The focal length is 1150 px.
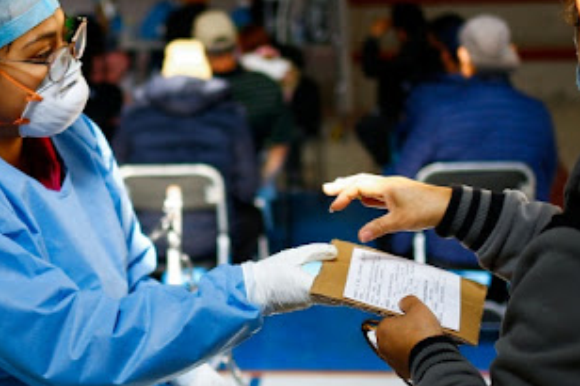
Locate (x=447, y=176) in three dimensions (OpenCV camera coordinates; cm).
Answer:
(66, -7, 485)

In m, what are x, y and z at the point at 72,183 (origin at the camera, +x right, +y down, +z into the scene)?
(-0.39, -0.02, 2.03)

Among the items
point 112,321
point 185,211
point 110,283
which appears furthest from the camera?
point 185,211

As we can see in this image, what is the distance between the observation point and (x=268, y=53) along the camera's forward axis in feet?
27.0

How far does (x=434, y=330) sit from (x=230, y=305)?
36cm

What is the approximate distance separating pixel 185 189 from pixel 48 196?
10.3 feet

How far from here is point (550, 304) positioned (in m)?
1.17

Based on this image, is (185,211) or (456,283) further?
(185,211)

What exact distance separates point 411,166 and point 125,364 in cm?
368

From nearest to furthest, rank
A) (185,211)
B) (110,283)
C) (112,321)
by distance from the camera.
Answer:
1. (112,321)
2. (110,283)
3. (185,211)

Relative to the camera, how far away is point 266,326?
19.3ft

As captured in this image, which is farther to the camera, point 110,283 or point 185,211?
point 185,211

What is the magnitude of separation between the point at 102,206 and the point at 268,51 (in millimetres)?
6288

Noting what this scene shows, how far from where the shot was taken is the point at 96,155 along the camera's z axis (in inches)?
83.7

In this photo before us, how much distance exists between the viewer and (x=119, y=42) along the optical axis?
10047mm

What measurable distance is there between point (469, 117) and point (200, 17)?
1.95m

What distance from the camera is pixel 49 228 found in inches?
73.5

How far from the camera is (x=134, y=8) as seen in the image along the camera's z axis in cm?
1357

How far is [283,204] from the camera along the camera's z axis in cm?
824

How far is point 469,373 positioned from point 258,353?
4.13m

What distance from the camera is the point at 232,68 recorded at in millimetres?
6484

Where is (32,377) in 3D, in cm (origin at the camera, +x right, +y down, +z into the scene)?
(-37, 27, 164)
